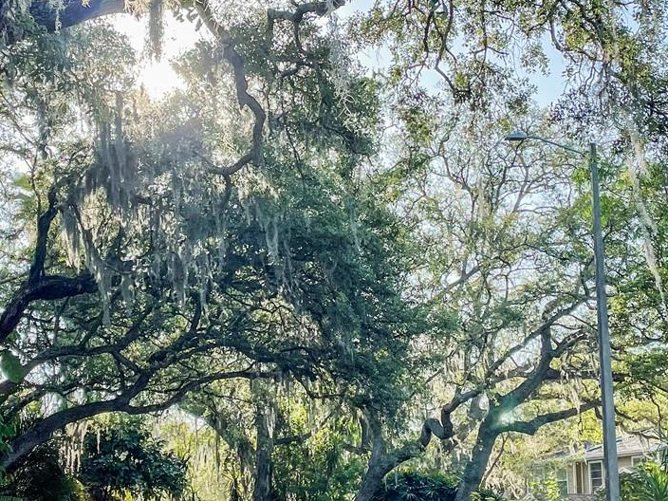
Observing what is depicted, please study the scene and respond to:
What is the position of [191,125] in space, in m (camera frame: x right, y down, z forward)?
(-1.83, -1.60, 12.88)

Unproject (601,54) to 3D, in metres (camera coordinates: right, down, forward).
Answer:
(3.18, -2.33, 12.03)

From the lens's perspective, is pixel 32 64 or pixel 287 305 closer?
pixel 32 64

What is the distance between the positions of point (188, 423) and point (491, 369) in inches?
364

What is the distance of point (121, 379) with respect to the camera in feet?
59.6

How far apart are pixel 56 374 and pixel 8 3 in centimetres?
1004

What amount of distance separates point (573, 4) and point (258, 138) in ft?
13.7

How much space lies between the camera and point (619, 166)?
70.0 ft

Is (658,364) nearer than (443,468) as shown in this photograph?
Yes

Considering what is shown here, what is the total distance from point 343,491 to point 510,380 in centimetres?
842

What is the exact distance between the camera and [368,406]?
692 inches

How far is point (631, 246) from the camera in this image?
878 inches

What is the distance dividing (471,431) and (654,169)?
43.7 feet

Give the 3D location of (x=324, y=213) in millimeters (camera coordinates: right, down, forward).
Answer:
(-150, -562, 15099)

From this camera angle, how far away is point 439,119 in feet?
45.6

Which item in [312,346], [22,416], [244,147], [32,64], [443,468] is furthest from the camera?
[443,468]

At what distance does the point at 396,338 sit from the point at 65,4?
27.7 feet

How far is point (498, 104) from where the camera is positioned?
13596 millimetres

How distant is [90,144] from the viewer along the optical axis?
1308 cm

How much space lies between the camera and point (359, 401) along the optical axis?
1750 centimetres

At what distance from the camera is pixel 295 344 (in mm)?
16842

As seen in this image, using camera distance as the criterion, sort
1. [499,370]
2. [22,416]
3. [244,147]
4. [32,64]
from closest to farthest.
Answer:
1. [32,64]
2. [244,147]
3. [22,416]
4. [499,370]

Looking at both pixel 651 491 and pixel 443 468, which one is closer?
pixel 651 491
